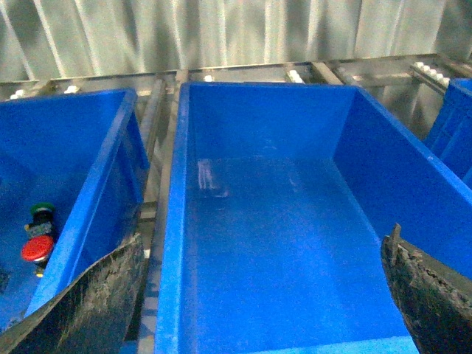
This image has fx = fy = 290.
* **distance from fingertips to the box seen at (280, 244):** 402 millimetres
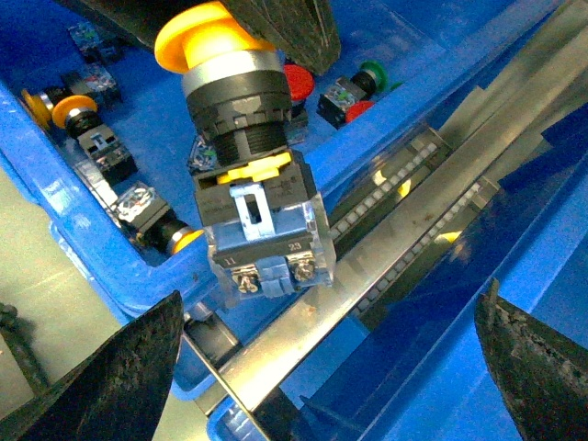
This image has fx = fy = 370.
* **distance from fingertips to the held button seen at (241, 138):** 53 millimetres
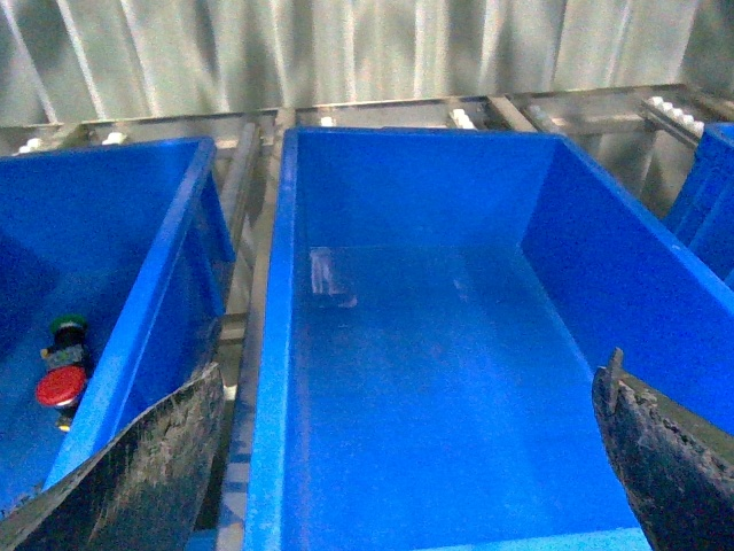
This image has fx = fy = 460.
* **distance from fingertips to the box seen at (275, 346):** 196 millimetres
